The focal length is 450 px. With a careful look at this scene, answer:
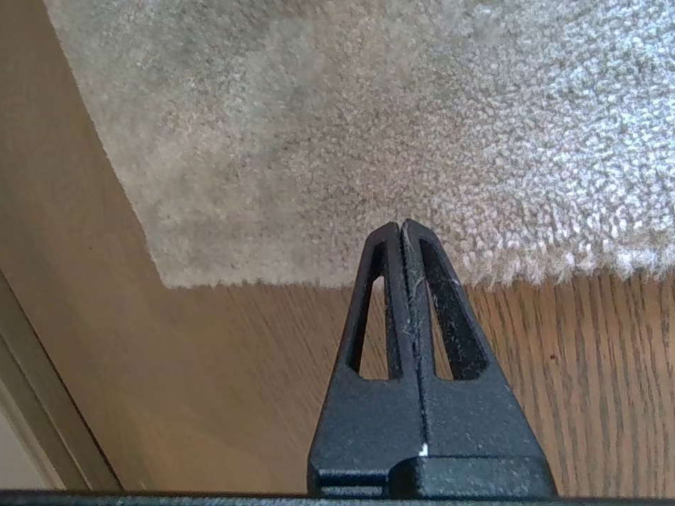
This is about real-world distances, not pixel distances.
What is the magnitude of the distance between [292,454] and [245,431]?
5.5cm

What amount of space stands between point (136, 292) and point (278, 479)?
20.4cm

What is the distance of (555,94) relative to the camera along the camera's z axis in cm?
13.9

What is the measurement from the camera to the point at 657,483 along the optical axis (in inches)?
6.96

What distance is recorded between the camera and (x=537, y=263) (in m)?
0.16

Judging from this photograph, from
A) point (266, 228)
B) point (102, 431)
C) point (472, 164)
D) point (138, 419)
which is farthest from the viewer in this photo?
point (102, 431)

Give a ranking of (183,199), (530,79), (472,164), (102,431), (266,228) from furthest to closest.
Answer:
(102,431)
(183,199)
(266,228)
(472,164)
(530,79)

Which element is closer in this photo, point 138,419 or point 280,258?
point 280,258

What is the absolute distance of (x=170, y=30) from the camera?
23.6cm

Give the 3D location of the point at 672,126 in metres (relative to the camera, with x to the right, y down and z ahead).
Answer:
(0.096, -0.036, 0.124)

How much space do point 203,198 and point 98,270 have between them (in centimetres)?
22.1

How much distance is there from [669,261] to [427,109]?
0.10 metres

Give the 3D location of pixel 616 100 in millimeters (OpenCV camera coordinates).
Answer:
(83, -45, 130)

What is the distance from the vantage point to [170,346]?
0.41m

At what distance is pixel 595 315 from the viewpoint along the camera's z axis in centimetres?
16.7

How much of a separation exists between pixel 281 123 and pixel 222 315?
17.0 cm

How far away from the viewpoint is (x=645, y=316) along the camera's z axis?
156mm

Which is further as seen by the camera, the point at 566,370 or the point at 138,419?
the point at 138,419

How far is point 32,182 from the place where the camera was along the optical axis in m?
0.45

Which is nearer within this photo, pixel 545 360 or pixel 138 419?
pixel 545 360

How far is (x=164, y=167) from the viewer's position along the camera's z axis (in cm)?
28.7

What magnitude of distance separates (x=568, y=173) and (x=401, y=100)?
6.7cm

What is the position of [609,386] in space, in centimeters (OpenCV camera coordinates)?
(10.9, 5.4, 17.4)
